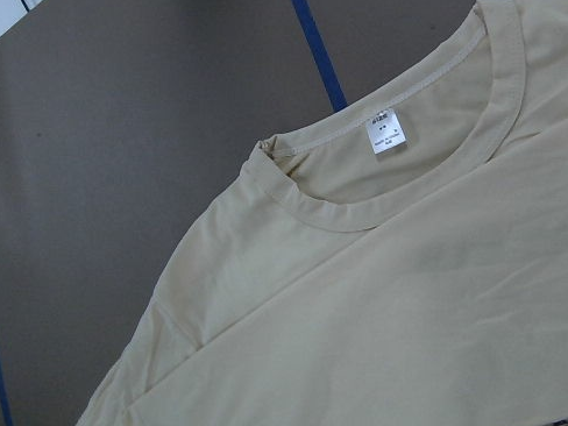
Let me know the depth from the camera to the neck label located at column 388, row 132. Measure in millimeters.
about 331 millimeters

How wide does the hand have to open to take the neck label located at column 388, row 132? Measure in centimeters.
about 2.0 centimeters

